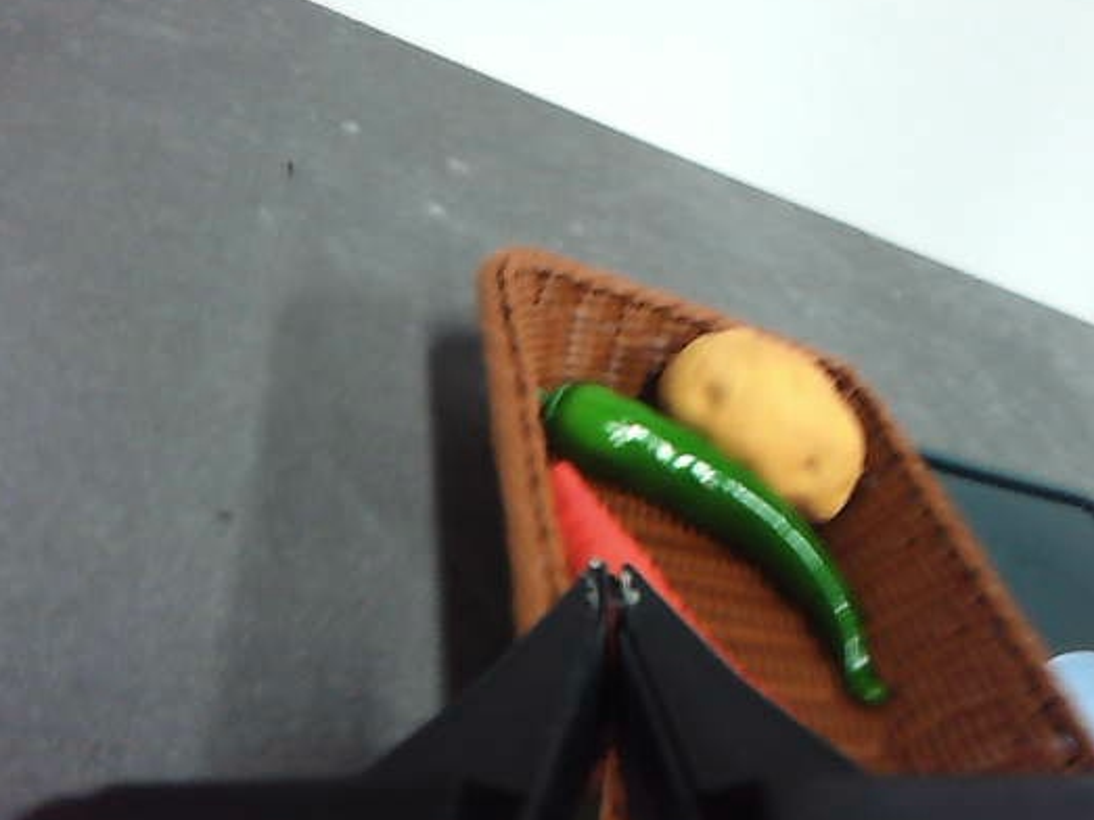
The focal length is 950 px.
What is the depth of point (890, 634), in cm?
35.2
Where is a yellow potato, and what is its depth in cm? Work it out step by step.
Location: (756, 394)
Edges: (689, 348), (860, 474)
Size in pixels = √((860 − 689)² + (474 − 348)²) = 212 px
Physical size ≈ 8.7 cm
Distance from the camera = focal length × physical size ÷ size in pixels = 950 × 8.7 ÷ 212 = 39.0 cm
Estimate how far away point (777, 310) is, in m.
0.636
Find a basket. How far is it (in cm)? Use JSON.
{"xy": [979, 705], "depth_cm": 31.6}
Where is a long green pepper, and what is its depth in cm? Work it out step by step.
Location: (626, 444)
Edges: (562, 386), (865, 636)
Size in pixels = √((865 − 562)² + (636 − 386)²) = 393 px
Physical size ≈ 14.6 cm
Distance from the camera = focal length × physical size ÷ size in pixels = 950 × 14.6 ÷ 393 = 35.3 cm
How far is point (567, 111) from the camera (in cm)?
76.3
